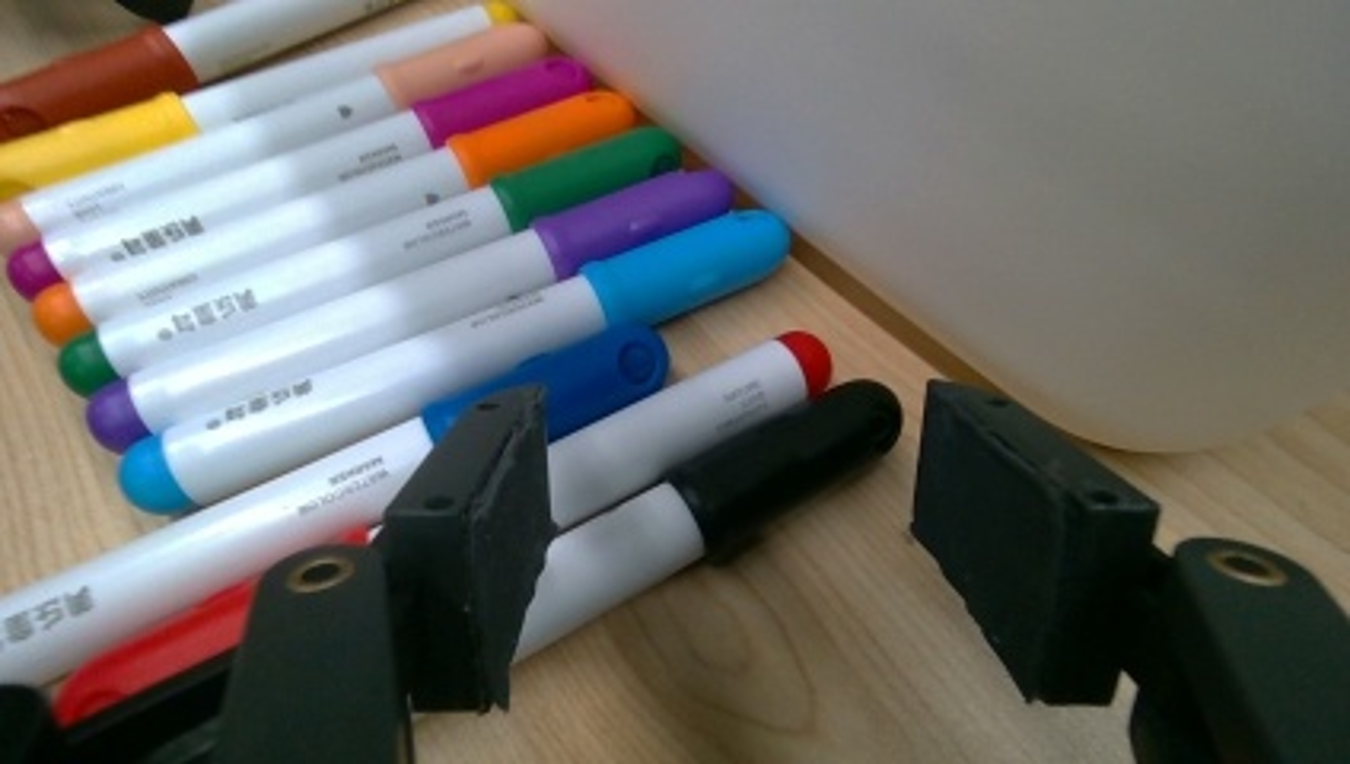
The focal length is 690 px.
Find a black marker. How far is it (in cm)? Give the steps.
Position in the image: (749, 479)
Edge pixels: (675, 466), (721, 557)
Apparent span = √((721 − 675)² + (557 − 466)²) = 102 px
Physical span ≈ 1.7 cm
Depth = focal length × physical span ÷ apparent span = 690 × 1.7 ÷ 102 = 11.5 cm
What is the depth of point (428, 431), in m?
0.12
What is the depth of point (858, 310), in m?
0.16
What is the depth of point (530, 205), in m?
0.15
